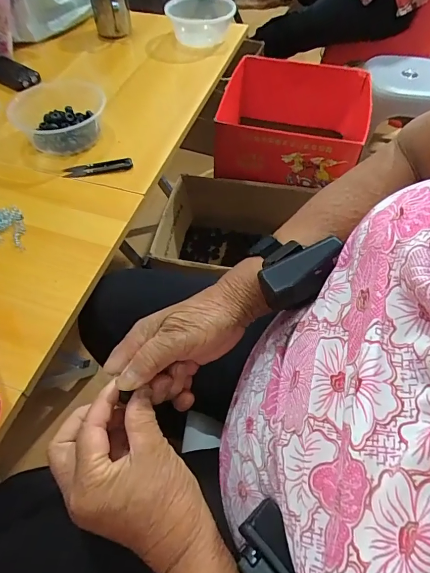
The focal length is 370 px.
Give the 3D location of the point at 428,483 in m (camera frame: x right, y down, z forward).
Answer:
(0.080, 0.074, 0.140)

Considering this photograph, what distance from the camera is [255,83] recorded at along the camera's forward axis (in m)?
1.014

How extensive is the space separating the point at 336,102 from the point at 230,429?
1.053 metres

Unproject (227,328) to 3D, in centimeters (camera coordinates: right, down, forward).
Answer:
(0.9, 3.3, 29.1)

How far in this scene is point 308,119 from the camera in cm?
112.2

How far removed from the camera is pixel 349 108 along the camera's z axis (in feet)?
3.576

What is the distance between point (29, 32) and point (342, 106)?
2.714 ft

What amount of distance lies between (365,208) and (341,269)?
3.32 inches

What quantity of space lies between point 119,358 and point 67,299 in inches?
6.22

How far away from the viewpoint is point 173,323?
0.919 ft

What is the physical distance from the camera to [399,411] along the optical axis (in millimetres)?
168

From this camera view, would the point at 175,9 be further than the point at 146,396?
Yes

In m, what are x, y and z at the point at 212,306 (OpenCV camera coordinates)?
(-0.002, 0.016, 0.294)

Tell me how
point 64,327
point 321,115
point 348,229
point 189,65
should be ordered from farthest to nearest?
point 321,115 → point 189,65 → point 64,327 → point 348,229

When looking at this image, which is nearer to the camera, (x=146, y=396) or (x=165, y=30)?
(x=146, y=396)

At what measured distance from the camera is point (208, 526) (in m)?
0.244

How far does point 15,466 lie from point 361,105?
4.198ft

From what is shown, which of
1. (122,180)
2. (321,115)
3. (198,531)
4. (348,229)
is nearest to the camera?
(198,531)

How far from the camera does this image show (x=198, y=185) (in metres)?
0.978

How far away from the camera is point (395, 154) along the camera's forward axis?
30.2 centimetres

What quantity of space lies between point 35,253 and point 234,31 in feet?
2.198

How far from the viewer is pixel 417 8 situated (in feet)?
3.858
